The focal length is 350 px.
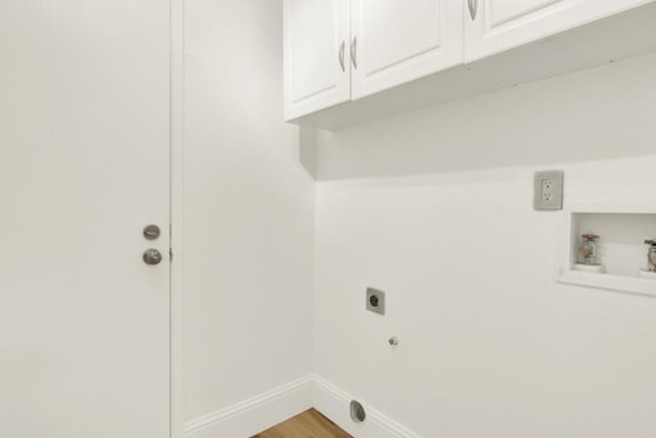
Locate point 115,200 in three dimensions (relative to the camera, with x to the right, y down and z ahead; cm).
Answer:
(-84, -7, 138)

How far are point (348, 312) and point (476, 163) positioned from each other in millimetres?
975

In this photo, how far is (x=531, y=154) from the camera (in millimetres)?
1150

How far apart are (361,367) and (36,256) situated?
144 centimetres

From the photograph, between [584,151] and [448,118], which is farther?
[448,118]

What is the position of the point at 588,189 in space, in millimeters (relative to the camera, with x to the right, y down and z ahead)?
(764, -89, 1030)

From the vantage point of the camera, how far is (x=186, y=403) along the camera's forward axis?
5.18 ft

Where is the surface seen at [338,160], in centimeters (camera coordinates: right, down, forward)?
(5, -31, 187)

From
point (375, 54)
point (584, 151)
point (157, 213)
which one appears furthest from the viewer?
point (157, 213)

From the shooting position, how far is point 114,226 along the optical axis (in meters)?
1.38

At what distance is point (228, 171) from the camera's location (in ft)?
5.51

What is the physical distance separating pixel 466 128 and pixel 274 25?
45.6 inches

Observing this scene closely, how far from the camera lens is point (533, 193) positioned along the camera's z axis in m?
1.15

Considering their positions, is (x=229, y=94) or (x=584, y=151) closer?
(x=584, y=151)

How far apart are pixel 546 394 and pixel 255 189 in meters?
1.43

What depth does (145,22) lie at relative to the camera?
142 centimetres

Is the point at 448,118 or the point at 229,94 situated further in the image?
the point at 229,94

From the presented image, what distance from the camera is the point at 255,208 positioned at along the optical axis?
1.78 meters

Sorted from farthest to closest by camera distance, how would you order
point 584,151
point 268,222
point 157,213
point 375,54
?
1. point 268,222
2. point 157,213
3. point 375,54
4. point 584,151

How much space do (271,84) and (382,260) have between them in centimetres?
106

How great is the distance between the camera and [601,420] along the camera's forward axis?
3.37 ft

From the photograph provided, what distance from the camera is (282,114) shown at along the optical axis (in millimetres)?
1857

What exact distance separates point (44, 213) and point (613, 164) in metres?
1.83
